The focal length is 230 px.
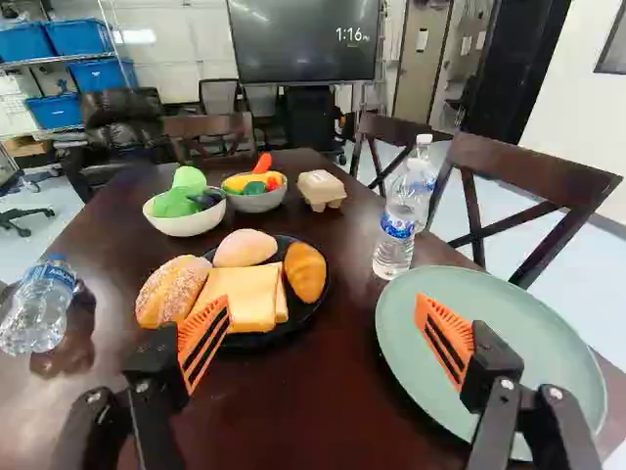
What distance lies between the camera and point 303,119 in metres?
2.769

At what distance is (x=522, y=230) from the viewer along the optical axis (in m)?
1.825

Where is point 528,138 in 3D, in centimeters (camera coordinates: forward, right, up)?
(230.4, 207.5, 108.1)

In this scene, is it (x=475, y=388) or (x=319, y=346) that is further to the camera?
(x=319, y=346)

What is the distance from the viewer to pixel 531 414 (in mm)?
100

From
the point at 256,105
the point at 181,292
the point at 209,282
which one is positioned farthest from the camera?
the point at 256,105

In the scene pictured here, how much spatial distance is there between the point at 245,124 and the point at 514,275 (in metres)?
1.085

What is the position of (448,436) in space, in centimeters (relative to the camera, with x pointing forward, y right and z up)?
(22.0, 12.0, -18.4)

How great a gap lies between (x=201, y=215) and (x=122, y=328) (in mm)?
236

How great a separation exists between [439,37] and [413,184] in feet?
17.724

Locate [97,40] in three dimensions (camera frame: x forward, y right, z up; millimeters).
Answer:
(1814, -1879, 1701)

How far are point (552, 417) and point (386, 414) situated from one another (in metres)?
0.184

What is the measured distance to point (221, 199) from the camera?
1.658 feet

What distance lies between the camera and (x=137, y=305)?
0.920ft

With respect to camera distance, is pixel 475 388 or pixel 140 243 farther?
pixel 140 243

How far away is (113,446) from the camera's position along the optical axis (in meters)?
0.097

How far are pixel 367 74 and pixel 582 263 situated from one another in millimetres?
2605

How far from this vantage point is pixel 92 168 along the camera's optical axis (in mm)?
1885

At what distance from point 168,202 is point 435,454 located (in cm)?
56.1

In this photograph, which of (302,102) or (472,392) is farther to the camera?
(302,102)

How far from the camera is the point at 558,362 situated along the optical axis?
0.264 metres

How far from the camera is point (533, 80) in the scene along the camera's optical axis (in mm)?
2090

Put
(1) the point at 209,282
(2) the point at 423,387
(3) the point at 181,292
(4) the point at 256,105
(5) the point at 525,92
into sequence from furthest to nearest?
(4) the point at 256,105 > (5) the point at 525,92 > (1) the point at 209,282 > (3) the point at 181,292 > (2) the point at 423,387
